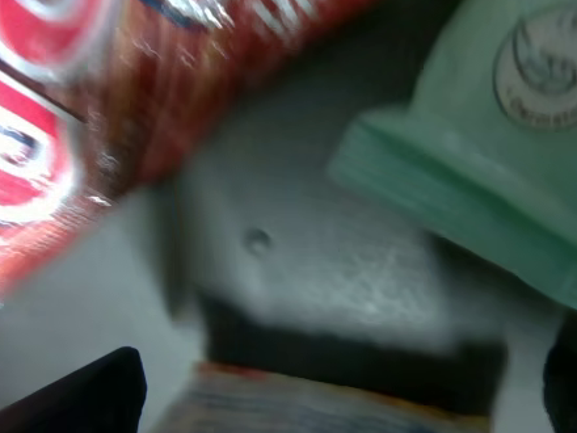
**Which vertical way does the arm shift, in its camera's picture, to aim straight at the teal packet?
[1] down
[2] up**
2

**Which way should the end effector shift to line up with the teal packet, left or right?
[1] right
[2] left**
1

